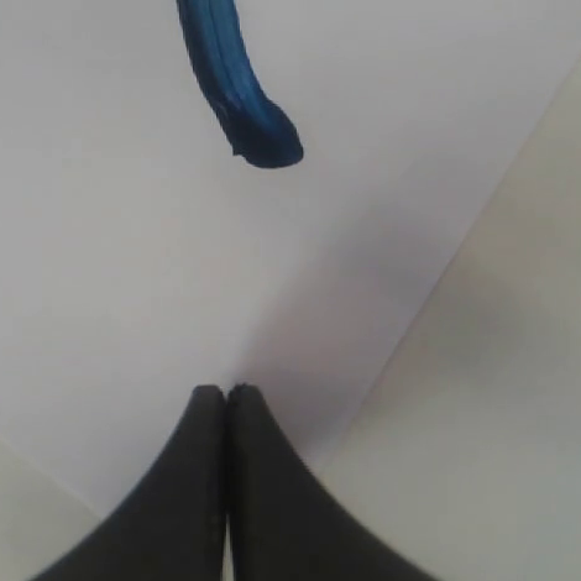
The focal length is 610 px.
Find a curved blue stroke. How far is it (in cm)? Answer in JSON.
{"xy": [262, 135], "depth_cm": 14.6}
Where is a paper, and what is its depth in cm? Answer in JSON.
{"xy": [51, 237], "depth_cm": 14.3}
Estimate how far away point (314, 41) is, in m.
0.152
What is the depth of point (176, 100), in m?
0.151
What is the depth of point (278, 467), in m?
0.086
